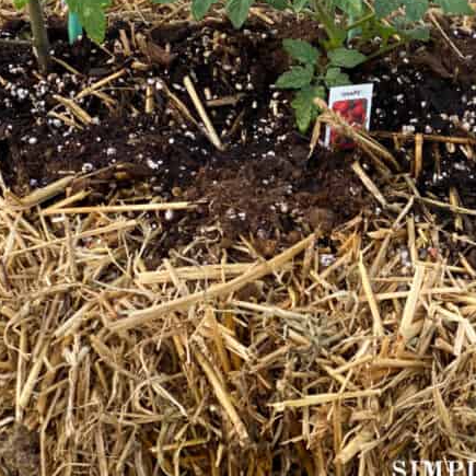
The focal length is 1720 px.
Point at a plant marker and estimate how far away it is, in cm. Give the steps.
Pixel: (349, 112)
Endpoints: (333, 148), (360, 84)
Apparent size = √((360 - 333)² + (148 - 84)²) = 69 px
Physical size ≈ 6.2 cm
Depth = focal length · physical size / apparent size = 1720 · 6.2 / 69 = 154.6 cm
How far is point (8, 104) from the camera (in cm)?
160.5
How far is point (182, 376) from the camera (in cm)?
140.2
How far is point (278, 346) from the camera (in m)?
1.40
